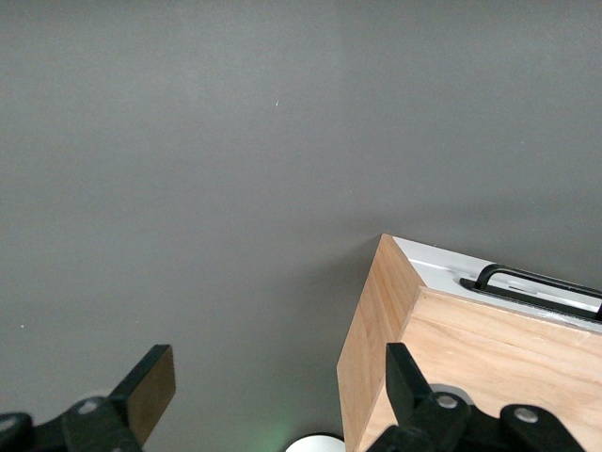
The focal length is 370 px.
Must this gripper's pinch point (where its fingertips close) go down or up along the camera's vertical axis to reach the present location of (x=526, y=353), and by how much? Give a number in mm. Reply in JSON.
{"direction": "down", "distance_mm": 72}

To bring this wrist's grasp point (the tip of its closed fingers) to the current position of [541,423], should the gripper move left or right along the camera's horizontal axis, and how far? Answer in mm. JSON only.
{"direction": "right", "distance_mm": 72}

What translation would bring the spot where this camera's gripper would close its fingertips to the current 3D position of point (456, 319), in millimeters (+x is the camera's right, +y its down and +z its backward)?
(171, 32, -218)

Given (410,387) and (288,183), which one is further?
(288,183)

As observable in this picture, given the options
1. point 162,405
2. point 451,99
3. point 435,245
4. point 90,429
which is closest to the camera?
point 90,429

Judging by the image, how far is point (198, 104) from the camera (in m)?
0.53

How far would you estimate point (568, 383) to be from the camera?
1.317ft

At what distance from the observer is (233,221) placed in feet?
1.91

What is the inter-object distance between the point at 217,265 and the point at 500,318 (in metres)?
0.41

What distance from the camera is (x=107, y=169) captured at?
562mm

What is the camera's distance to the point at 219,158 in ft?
1.82

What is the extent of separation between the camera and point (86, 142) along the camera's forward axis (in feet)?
1.81

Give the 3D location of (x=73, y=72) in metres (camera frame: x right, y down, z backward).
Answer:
(-0.334, -0.229, -0.524)

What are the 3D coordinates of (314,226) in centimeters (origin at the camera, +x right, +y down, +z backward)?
(1.7, -0.6, -58.0)

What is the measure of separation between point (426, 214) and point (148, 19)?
0.49 m

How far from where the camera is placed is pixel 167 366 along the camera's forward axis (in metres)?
0.15

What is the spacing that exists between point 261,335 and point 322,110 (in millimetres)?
386

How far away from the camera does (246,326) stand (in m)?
0.63

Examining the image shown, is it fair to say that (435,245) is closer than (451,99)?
No

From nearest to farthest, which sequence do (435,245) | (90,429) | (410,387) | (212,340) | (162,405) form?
(90,429) < (410,387) < (162,405) < (435,245) < (212,340)

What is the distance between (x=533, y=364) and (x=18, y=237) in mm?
762

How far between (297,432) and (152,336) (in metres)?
0.33

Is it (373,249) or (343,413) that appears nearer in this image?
(343,413)

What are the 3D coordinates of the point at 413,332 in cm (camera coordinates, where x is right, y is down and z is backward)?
(11.7, 10.9, -38.7)

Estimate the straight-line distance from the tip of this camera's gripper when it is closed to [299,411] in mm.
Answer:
584

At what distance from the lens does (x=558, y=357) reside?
39.2cm

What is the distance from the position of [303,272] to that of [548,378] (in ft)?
1.15
